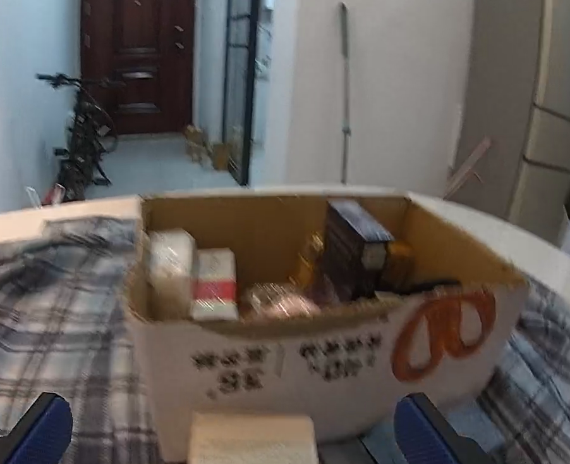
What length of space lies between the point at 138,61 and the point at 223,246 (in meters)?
3.964

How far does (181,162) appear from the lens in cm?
318.7

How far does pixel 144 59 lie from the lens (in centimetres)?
353.0

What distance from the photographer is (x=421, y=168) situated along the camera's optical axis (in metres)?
1.879

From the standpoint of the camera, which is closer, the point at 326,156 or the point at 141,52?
the point at 326,156

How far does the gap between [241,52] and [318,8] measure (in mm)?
1230

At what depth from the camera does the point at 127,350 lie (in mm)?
237

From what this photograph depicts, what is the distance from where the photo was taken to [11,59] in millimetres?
1423

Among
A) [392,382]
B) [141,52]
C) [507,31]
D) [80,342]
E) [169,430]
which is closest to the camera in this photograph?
[169,430]

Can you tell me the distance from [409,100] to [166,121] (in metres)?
2.915

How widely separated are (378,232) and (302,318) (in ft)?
0.283

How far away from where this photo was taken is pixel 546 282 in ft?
1.368

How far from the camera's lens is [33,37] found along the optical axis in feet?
5.707

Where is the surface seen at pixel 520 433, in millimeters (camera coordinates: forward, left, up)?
(177, -145, -111)

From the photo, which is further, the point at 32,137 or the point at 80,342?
the point at 32,137

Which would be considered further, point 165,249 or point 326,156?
point 326,156

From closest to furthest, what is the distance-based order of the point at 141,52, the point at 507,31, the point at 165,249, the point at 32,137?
the point at 165,249 → the point at 507,31 → the point at 32,137 → the point at 141,52

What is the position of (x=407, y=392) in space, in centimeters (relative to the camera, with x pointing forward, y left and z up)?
(19.0, -6.8, -8.3)

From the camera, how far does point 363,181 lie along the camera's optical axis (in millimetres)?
1787

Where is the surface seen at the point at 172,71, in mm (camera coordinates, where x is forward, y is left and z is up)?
(3692, 1111, 1695)

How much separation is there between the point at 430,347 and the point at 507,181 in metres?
1.724

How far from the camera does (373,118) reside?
1.672 m

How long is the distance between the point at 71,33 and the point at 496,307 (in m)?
3.778
